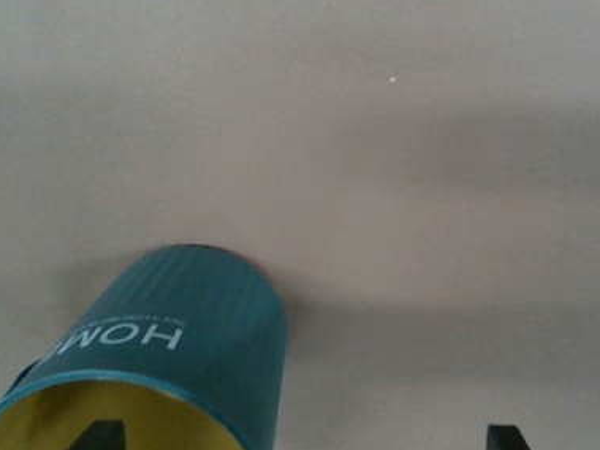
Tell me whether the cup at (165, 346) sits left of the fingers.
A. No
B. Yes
B
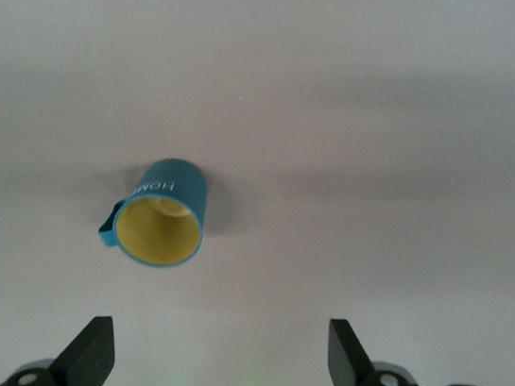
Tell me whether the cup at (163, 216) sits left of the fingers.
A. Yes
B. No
A
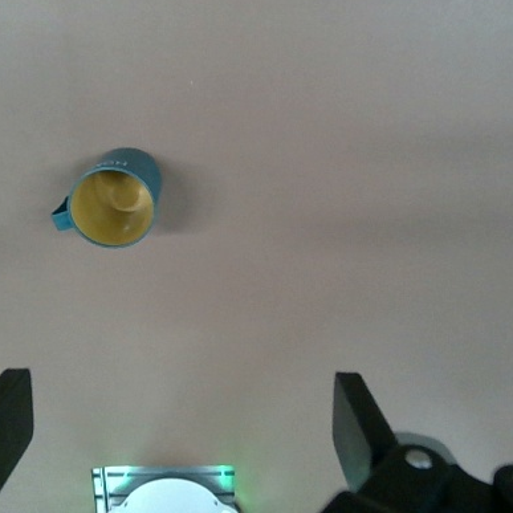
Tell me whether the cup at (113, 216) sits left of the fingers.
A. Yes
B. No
A
